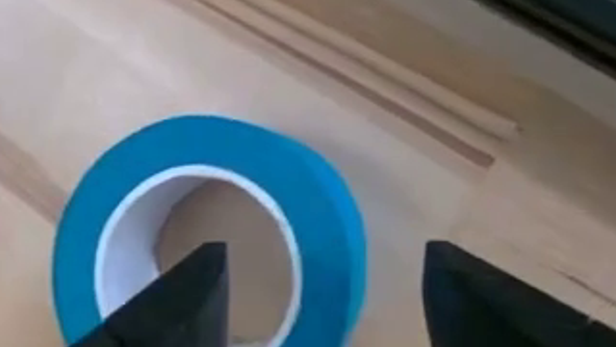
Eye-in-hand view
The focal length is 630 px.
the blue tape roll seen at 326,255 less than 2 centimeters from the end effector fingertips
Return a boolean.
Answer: true
